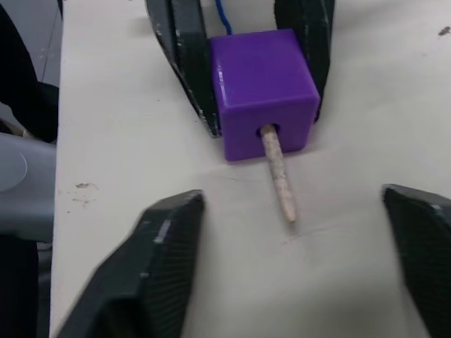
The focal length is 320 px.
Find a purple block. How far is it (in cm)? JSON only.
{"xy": [264, 84], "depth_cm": 9.4}
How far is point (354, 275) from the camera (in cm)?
8.9
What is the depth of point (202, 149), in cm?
11.2
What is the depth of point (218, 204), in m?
0.101
